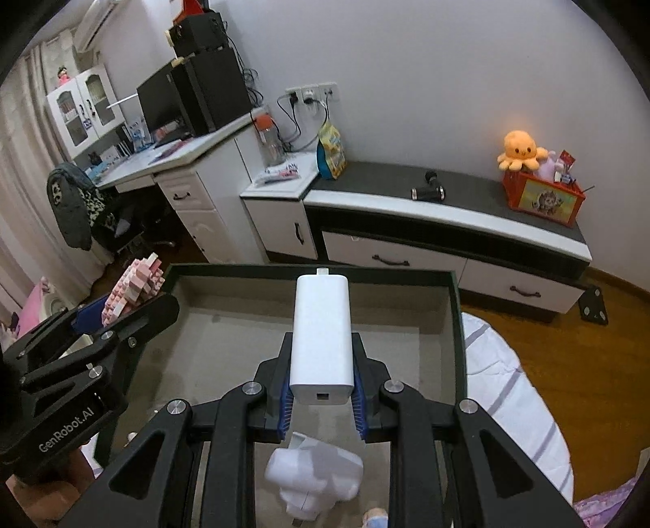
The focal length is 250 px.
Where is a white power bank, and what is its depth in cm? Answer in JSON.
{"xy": [321, 378], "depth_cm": 8.1}
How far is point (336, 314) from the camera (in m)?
0.099
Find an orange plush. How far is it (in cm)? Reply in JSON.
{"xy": [515, 158], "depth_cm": 60.5}
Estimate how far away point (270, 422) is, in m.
0.065
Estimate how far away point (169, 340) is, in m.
0.235
